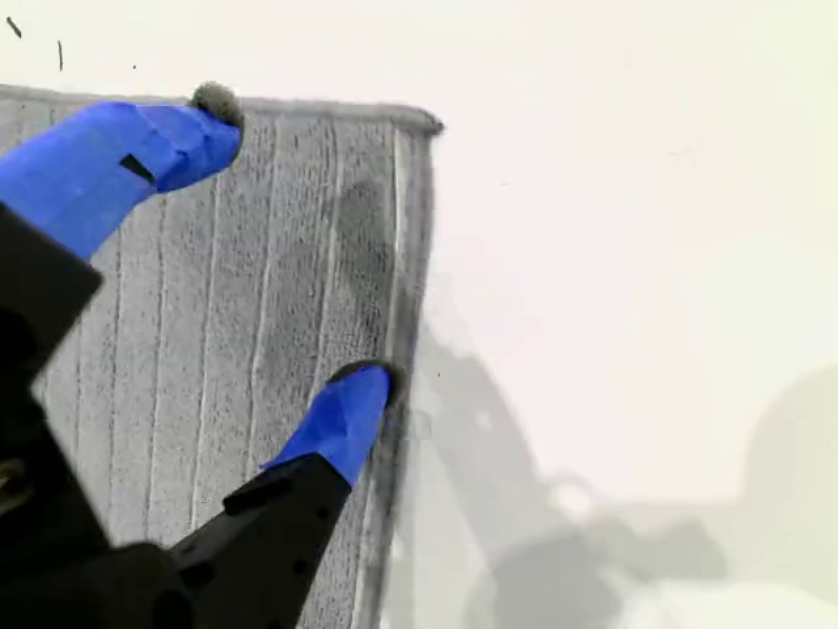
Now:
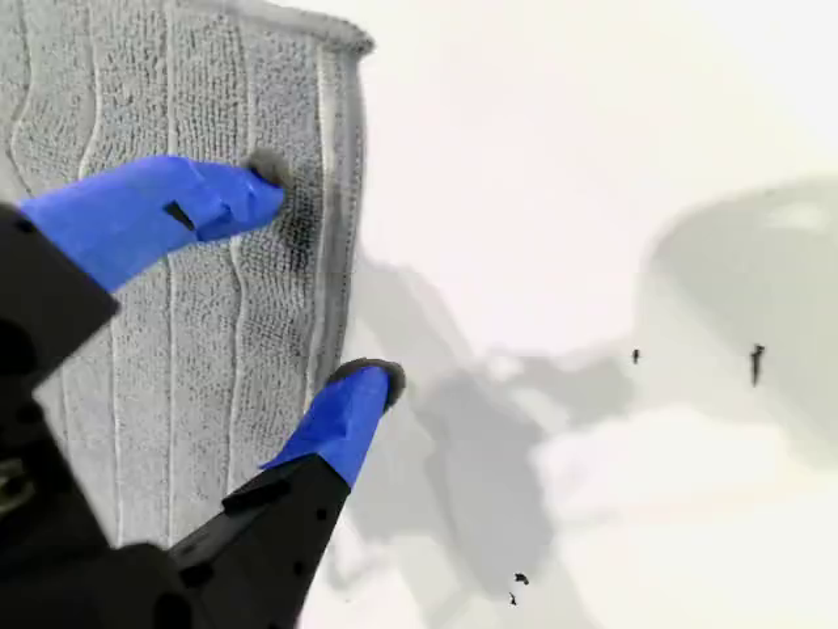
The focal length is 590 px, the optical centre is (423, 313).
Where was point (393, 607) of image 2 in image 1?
out of view
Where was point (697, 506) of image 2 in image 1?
out of view
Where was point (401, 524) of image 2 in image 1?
out of view
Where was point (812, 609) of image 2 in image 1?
out of view
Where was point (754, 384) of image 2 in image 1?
out of view
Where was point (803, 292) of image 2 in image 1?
out of view
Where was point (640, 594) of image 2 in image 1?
out of view
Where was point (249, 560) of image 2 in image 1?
on the gripper
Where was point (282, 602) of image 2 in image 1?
on the gripper
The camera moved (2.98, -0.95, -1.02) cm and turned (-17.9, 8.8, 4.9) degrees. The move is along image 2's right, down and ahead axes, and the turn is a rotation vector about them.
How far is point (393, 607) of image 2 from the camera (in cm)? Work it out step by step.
In image 1: out of view, so can't triangulate
Estimated depth ~ 19.0 cm
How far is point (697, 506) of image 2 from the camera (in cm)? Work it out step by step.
In image 1: out of view, so can't triangulate
Estimated depth ~ 13.7 cm
